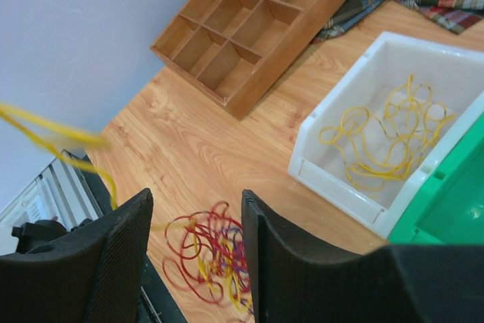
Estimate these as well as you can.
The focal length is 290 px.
Side offset from my fingertips to the white bin at (330,175)? Tell me briefly.
Answer: About 133 mm right.
How far the fingers are from the wooden compartment tray at (243,47)? Tell me briefly.
Answer: Approximately 351 mm.
How far ahead, along the approach direction, is the white bin at (330,175) from the gripper fingers? Tell me briefly.
Answer: Around 102 mm forward.
